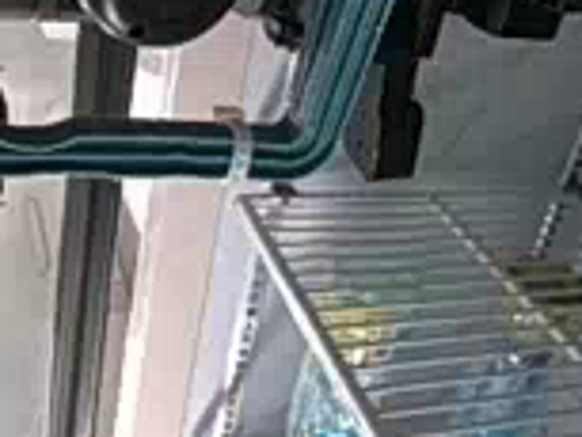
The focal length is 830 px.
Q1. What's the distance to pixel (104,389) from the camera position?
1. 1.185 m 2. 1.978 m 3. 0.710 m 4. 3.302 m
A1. 3.

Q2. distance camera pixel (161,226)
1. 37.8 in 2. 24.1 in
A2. 2.

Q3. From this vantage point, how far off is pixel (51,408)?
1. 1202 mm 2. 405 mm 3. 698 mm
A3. 3.

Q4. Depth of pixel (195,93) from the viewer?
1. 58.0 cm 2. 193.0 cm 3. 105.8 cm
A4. 1.

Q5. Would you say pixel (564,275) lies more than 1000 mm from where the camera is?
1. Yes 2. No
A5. 2.

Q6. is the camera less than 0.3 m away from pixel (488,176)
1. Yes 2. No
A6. 2.

